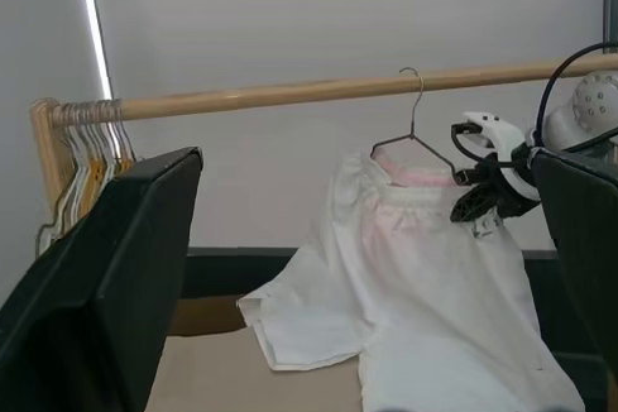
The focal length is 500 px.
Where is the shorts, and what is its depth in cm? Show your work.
Position in the image: (420, 277)
Opposite edges: (313, 236), (544, 409)
Size in pixels = √((544 − 313)² + (409 − 236)²) = 289 px
Physical size ≈ 37.7 cm
Distance from the camera = focal length × physical size ÷ size in pixels = 500 × 37.7 ÷ 289 = 65.2 cm
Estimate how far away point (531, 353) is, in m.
0.527
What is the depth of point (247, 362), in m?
0.616
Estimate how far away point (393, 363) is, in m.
0.574
